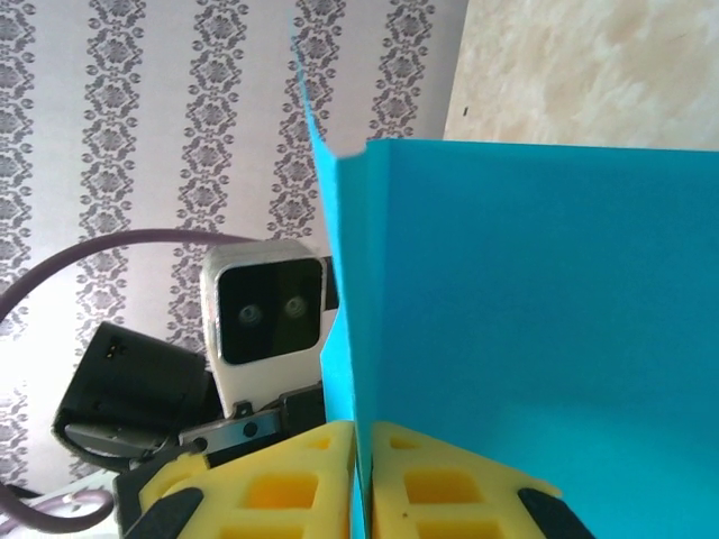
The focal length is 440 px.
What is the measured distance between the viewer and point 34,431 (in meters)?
0.672

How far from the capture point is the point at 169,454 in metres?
0.167

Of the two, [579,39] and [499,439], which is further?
[579,39]

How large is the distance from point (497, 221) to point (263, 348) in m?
0.094

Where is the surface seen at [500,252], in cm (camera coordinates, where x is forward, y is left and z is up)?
(12.3, -3.9, 0.6)

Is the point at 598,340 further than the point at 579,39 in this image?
No

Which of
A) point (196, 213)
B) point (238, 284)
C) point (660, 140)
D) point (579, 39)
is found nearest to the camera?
point (238, 284)

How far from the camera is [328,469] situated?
0.069m

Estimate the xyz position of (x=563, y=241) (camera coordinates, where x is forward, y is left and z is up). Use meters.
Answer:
(0.122, -0.057, 0.009)

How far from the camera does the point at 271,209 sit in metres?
0.650

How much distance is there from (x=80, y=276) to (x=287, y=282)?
1.964 ft

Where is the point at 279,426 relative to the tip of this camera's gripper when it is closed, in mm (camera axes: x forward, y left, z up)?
(81, 33, -25)

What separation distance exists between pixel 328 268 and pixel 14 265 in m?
0.634

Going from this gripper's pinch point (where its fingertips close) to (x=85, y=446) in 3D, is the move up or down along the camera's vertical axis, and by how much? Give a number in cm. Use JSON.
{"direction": "down", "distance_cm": 4.3}

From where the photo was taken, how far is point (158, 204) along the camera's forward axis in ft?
2.022

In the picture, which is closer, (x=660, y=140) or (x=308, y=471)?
(x=308, y=471)

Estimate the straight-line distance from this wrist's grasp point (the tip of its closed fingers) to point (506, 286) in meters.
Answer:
0.060

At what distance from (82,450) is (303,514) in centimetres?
18.9

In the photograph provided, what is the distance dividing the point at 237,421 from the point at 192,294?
54.1cm

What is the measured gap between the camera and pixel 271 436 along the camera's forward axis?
17.5 centimetres

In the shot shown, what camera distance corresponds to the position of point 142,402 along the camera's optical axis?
0.201 metres

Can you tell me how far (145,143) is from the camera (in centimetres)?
59.1

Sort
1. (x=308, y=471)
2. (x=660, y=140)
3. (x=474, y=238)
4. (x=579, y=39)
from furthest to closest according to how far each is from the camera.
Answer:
1. (x=579, y=39)
2. (x=660, y=140)
3. (x=474, y=238)
4. (x=308, y=471)

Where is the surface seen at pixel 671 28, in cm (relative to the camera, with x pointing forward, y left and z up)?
(25.9, -18.4, 14.5)

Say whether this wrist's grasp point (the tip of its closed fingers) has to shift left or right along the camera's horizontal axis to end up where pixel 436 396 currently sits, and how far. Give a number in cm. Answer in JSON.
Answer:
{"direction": "right", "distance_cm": 2.1}

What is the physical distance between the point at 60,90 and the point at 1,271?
0.257 metres

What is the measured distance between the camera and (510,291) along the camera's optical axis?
12.5 cm
